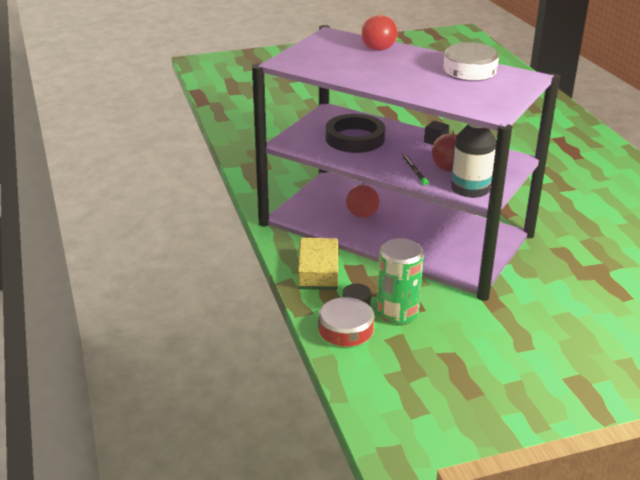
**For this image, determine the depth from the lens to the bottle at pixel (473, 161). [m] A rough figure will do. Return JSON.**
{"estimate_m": 1.3}

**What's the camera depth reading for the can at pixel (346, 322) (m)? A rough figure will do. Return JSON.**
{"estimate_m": 1.3}

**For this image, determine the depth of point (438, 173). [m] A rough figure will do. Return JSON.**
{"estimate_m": 1.4}

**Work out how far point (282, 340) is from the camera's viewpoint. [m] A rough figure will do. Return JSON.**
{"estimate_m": 2.7}

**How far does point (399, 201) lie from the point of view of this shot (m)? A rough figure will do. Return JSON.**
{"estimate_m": 1.7}

